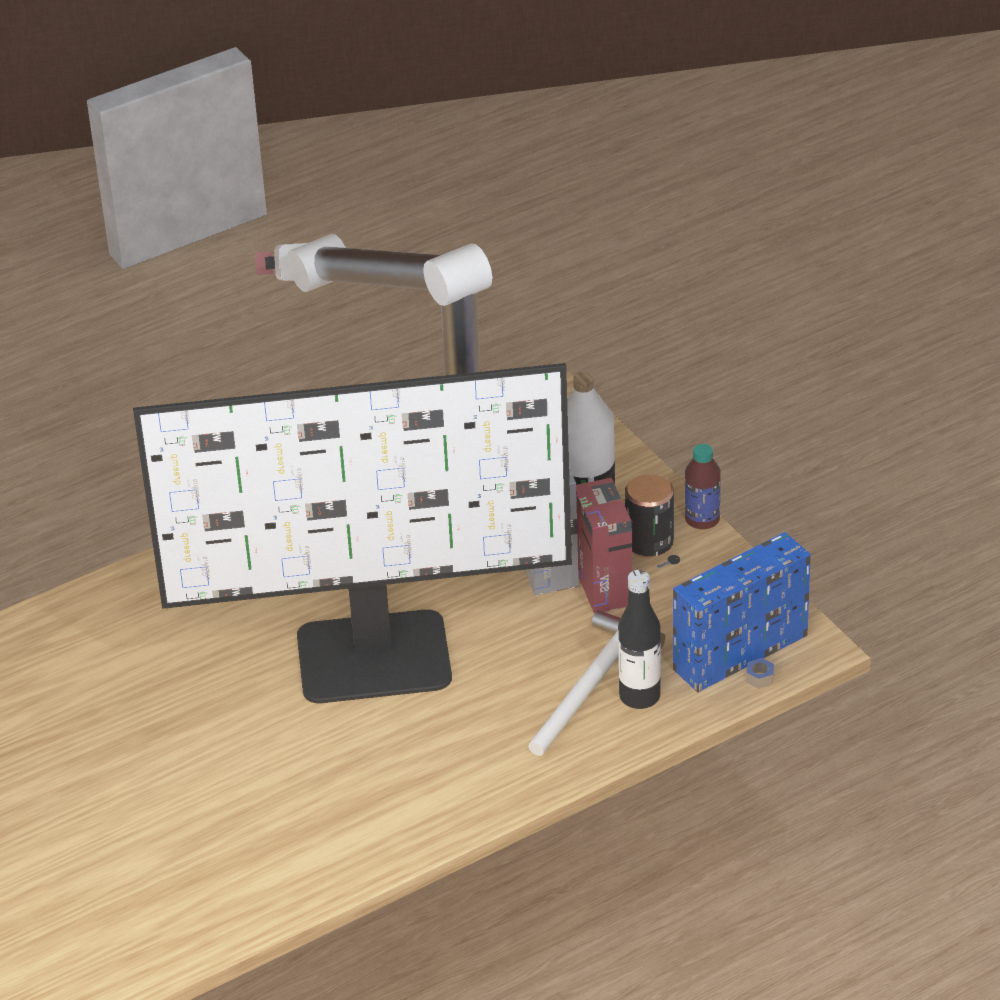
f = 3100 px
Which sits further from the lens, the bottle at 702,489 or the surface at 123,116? the surface at 123,116
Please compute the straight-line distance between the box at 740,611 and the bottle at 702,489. about 0.32 m
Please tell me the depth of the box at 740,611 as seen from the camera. about 4.46 m
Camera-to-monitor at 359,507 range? about 4.39 m
